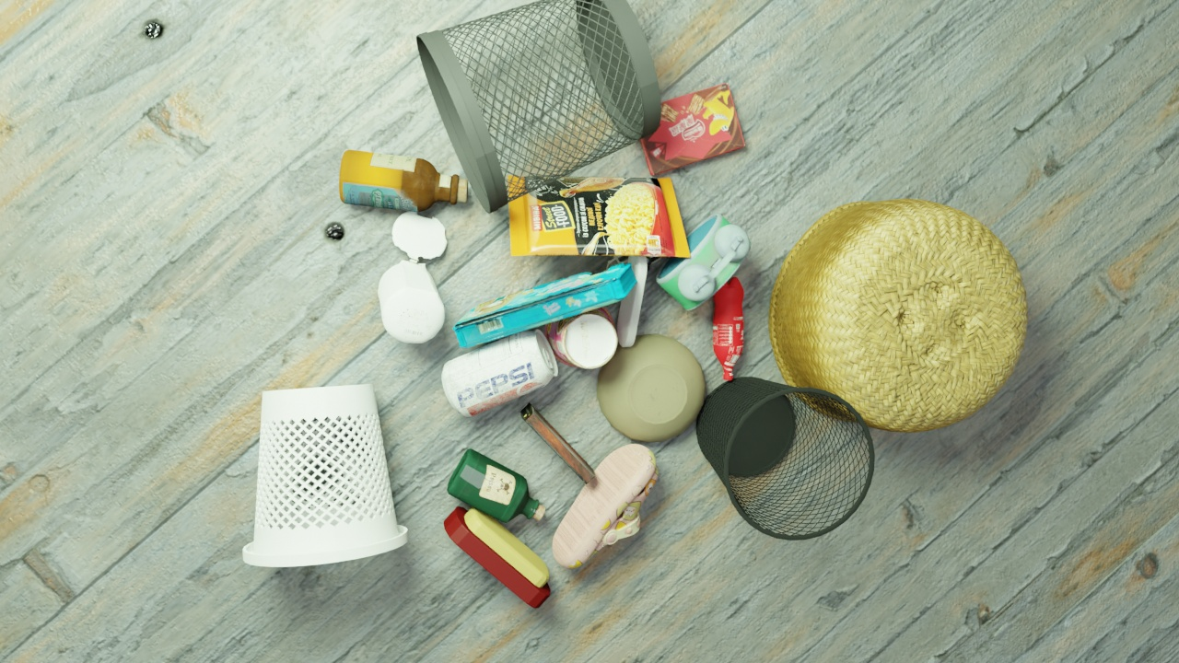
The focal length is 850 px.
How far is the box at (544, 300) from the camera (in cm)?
106.2
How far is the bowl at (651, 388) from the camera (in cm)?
115.2
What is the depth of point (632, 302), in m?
1.104
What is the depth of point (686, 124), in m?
1.121
